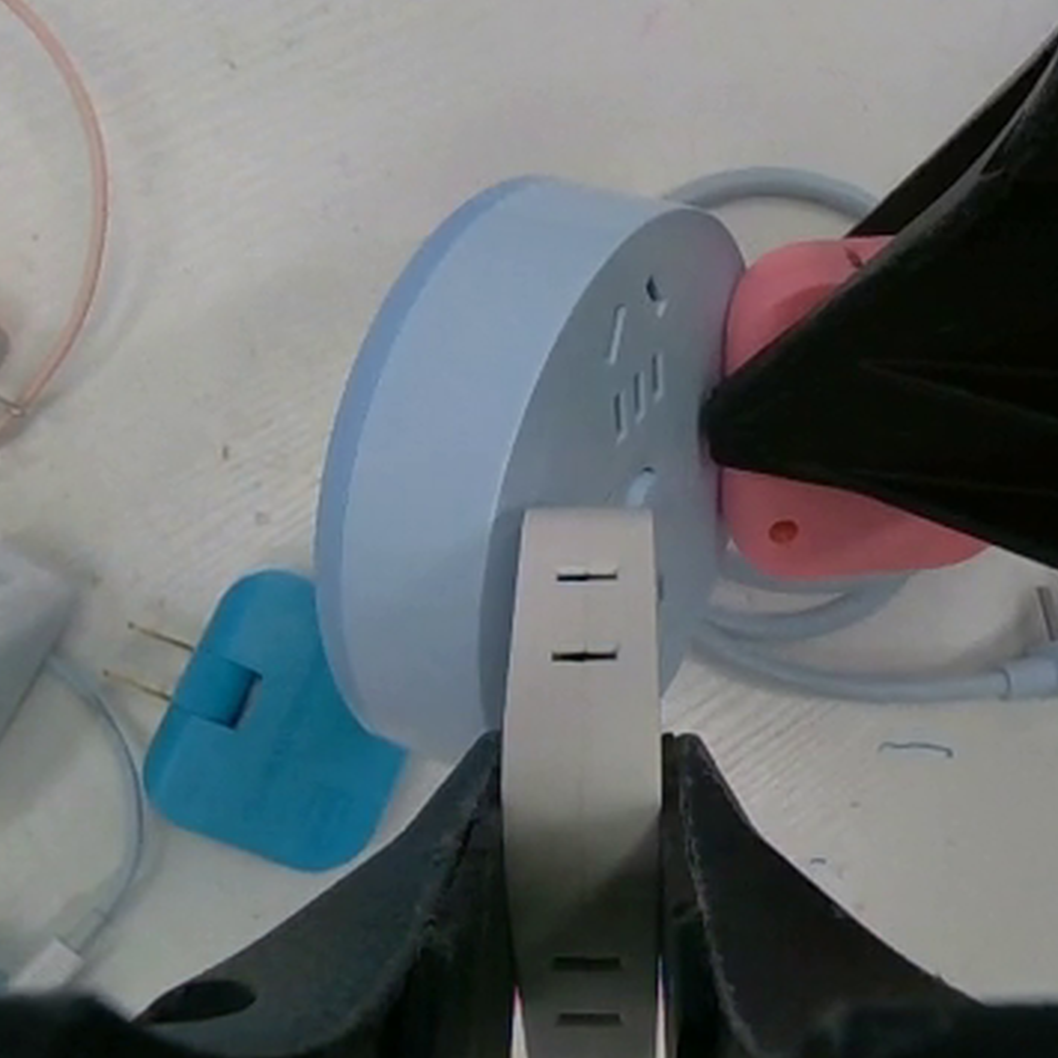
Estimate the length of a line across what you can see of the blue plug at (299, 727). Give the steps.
Physical span ≈ 5.6 cm
Edges: (183, 677), (402, 771)
Span in pixels = √((402 − 183)² + (771 − 677)²) = 238 px
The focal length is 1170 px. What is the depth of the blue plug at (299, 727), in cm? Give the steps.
Distance from the camera = focal length × physical span / span in pixels = 1170 × 5.6 / 238 = 27.5 cm
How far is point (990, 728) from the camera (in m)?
0.347
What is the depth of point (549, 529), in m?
0.144
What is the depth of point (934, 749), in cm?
34.1
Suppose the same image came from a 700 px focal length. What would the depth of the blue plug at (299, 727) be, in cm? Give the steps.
Distance from the camera = focal length × physical span / span in pixels = 700 × 5.6 / 238 = 16.5 cm
